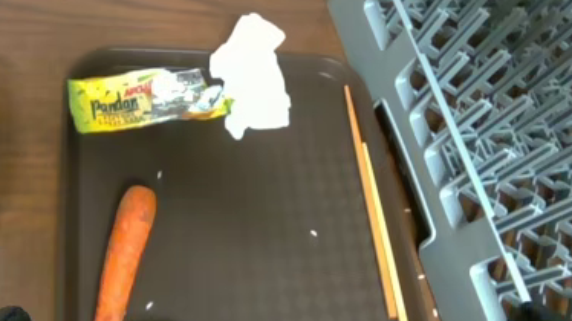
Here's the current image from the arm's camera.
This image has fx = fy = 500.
Less than 29 cm between the lens and point (x=447, y=254)? Answer yes or no. -> no
If I'm looking through this camera, how far away is point (x=398, y=315)? Use centimetres. -> 44.3 cm.
what is distance of point (x=133, y=187) to the camera
Use centimetres. -> The depth is 39.8 cm.
Is point (x=83, y=249) out past 70 cm from the camera? Answer yes or no. -> no
Please identify which of point (x=520, y=286) and point (x=314, y=106) is nearest the camera. -> Point (x=520, y=286) is closest.
Check: point (x=219, y=214) nearer than 60 cm to camera? Answer yes or no. -> yes
